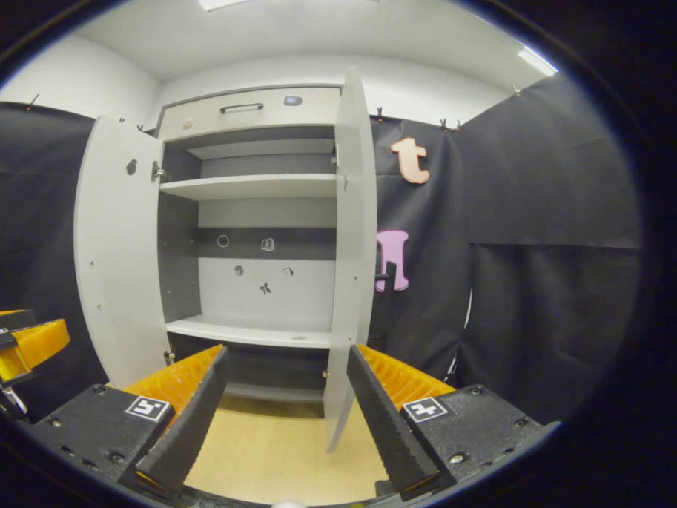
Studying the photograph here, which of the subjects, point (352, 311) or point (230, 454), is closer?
point (352, 311)

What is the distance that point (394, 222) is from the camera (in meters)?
0.979

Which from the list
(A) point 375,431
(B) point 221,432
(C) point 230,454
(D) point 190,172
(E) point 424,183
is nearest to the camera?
(A) point 375,431

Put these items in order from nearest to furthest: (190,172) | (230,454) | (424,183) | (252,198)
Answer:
(230,454), (190,172), (252,198), (424,183)

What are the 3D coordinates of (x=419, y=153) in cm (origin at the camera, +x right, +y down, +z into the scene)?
(38.8, -51.2, 98.5)

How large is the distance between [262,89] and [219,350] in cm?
59.7

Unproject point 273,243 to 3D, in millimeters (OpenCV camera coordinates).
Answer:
(-204, -40, 753)

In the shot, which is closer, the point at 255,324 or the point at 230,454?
the point at 230,454

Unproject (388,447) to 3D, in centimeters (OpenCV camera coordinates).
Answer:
(2.6, 8.0, 6.3)

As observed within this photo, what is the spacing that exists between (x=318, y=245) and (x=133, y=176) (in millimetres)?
566

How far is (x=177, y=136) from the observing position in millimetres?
414

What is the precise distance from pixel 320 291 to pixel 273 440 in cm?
54.4

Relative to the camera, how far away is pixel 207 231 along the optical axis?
28.63 inches

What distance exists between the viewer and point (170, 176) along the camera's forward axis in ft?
1.615

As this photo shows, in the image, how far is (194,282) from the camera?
0.705 m

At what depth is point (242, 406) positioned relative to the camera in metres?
0.590

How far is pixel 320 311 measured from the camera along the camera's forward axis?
785 mm

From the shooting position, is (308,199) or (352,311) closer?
(352,311)

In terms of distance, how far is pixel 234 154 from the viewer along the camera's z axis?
2.118 ft

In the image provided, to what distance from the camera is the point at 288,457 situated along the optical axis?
0.388 meters

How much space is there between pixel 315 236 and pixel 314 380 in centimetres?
49.8

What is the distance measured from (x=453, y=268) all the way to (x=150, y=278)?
3.620ft

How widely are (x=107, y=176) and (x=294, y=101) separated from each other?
421 mm
